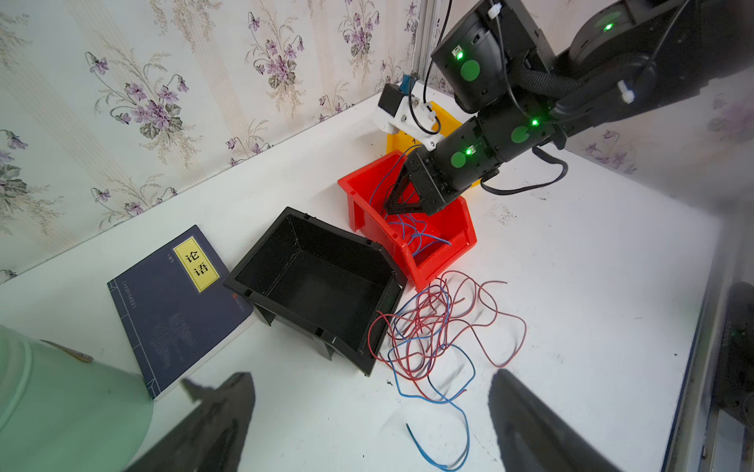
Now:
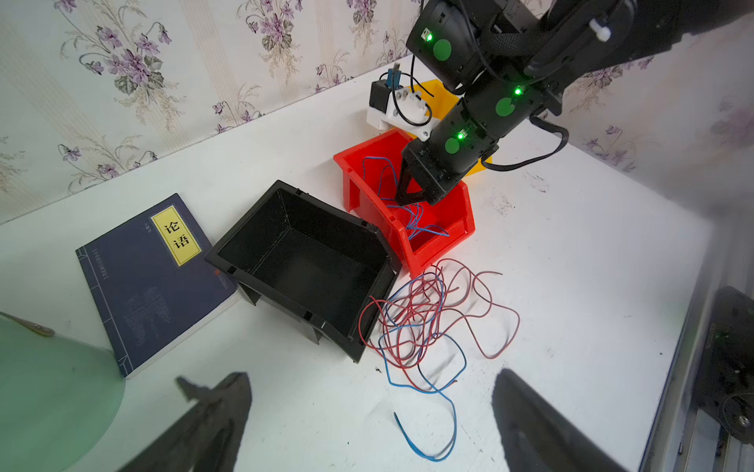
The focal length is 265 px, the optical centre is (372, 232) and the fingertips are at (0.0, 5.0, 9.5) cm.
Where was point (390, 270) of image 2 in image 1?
[396, 285]
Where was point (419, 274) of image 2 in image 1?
[424, 287]
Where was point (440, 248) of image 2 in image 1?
[444, 261]
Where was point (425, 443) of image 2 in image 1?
[438, 454]
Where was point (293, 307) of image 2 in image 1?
[305, 325]
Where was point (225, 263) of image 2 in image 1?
[241, 287]
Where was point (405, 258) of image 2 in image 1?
[410, 273]
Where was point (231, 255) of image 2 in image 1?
[247, 279]
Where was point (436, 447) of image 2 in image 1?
[450, 458]
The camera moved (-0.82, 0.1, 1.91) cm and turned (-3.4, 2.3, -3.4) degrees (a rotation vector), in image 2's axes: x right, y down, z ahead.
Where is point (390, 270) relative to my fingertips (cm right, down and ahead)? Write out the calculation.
Match in image 1: (396, 285)
Lens distortion: small
Corrected for the turn = (396, 285) rotated by (3.4, -2.3, 3.4) degrees = (382, 270)
Shift in x = 382 - 390 = -8 px, too small to triangulate
Estimated depth ~ 31.6 cm
Right of the camera ~ 2.1 cm
Down from the camera ~ 4.2 cm
From the fingertips = (right, down, depth) - fingertips = (2.1, 4.2, 31.6) - (0.0, 5.0, 9.5) = (2.1, -0.8, 22.1) cm
If I closed now, would that point be between the fingertips? no
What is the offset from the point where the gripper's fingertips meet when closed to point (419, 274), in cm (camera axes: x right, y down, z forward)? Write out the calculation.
Match in image 1: (424, 287)
Lens distortion: small
Corrected for the turn = (424, 287) rotated by (3.4, -2.3, 3.4) degrees = (410, 273)
Shift in x = 410 - 419 = -9 px, too small to triangulate
Estimated depth ~ 33.0 cm
Right of the camera ~ 5.8 cm
Down from the camera ~ 4.9 cm
From the fingertips = (right, down, depth) - fingertips = (5.8, 4.9, 33.0) - (0.0, 5.0, 9.5) = (5.8, -0.1, 23.5) cm
If I closed now, would that point be between the fingertips? no
